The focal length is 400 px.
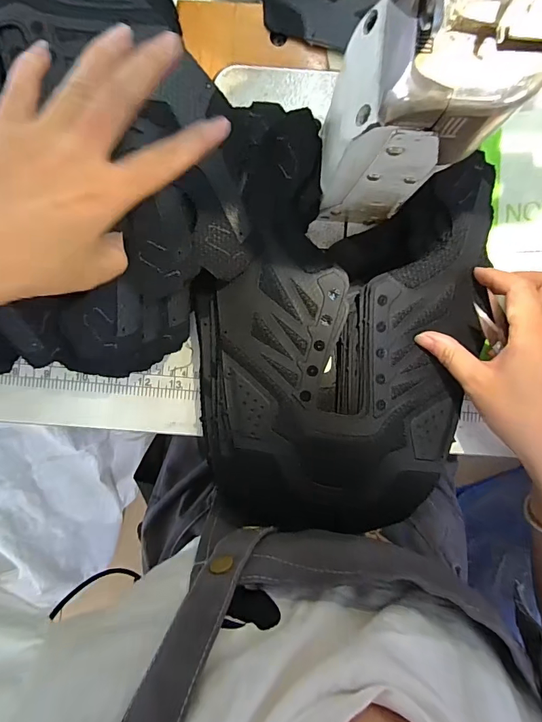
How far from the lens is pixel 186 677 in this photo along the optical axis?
18.5 centimetres

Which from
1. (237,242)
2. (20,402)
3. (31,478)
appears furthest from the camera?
(31,478)

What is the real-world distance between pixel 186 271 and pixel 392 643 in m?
0.25

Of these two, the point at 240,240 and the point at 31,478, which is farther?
the point at 31,478

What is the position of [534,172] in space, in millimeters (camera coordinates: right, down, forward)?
(200, -144, 303)

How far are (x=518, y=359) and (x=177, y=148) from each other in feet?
0.79

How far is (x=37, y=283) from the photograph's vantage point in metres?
0.20

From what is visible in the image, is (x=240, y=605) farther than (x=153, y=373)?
No

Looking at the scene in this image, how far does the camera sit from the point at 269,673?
0.19 m

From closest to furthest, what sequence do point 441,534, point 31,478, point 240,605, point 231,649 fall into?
1. point 231,649
2. point 240,605
3. point 441,534
4. point 31,478

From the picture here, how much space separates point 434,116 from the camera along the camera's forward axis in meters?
0.16

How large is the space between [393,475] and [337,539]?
0.245 feet

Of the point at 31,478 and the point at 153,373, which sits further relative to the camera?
the point at 31,478

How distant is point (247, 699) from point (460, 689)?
109mm

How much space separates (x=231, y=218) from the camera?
0.28m

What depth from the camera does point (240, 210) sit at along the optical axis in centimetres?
28.4

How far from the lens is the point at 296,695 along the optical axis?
0.607 feet

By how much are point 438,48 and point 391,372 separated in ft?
0.66

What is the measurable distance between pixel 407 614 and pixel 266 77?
1.283 ft

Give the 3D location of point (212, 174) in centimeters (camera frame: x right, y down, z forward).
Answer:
(-4.0, -12.6, 26.9)

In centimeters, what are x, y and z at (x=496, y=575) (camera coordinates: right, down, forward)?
(34.2, 32.6, 60.4)

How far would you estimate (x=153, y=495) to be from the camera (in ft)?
1.58

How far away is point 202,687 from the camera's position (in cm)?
18.6
